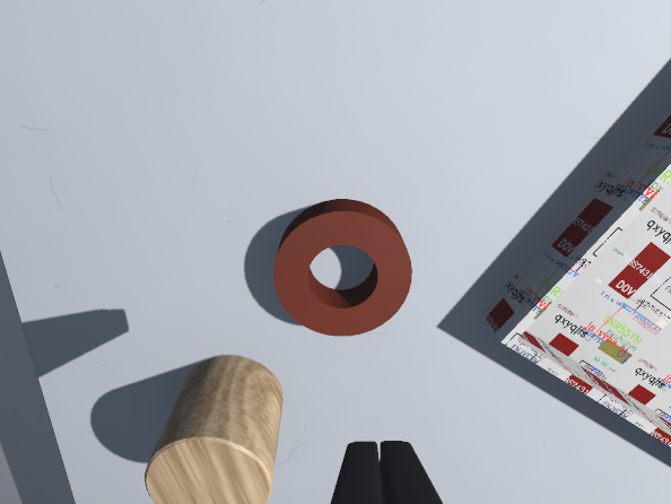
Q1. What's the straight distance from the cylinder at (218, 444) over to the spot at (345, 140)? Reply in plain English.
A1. The 3D distance between the cylinder at (218, 444) and the spot at (345, 140) comes to 5.6 inches.

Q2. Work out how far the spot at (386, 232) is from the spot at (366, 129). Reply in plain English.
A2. Straight-line distance, the spot at (386, 232) to the spot at (366, 129): 1.8 inches.

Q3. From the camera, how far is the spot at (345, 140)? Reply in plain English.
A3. From the viewpoint of this photo, the spot at (345, 140) is 7.8 inches away.

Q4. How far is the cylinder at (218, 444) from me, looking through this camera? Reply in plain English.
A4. From the viewpoint of this photo, the cylinder at (218, 444) is 7.3 inches away.

